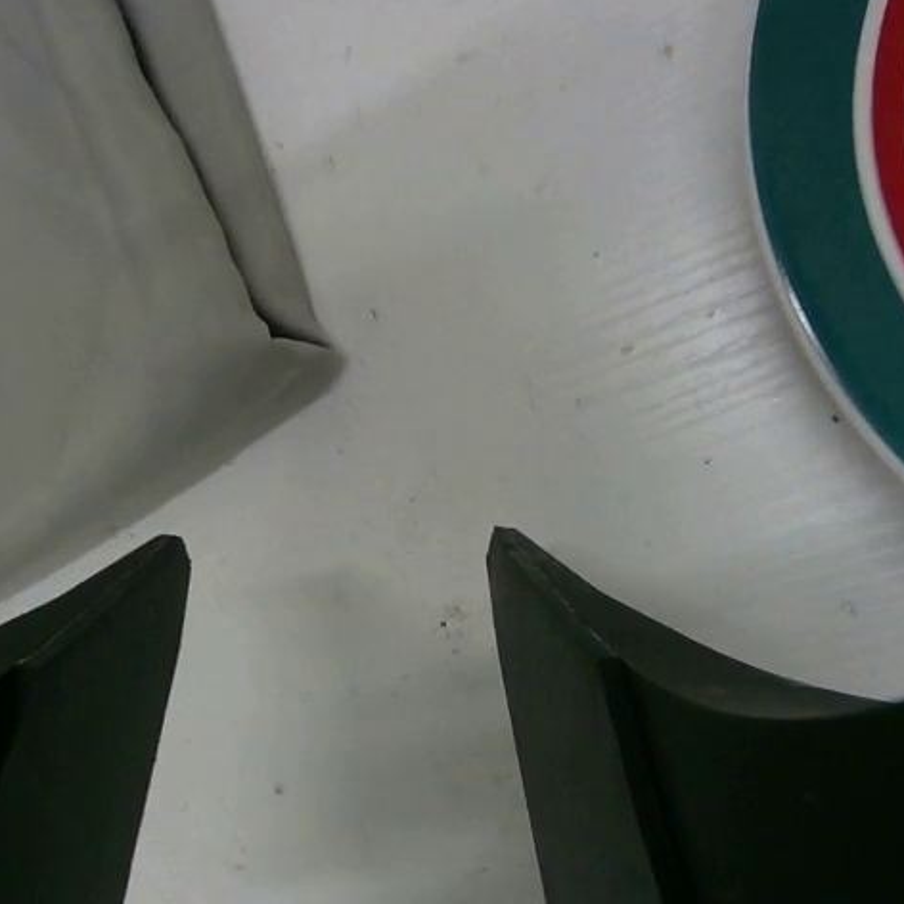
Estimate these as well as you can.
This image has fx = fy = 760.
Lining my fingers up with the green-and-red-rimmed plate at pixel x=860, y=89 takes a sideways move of 0.093 m right.
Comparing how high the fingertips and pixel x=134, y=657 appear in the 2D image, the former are higher.
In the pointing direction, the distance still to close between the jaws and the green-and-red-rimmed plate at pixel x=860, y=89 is 0.052 m.
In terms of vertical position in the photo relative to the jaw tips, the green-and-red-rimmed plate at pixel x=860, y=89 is further up.
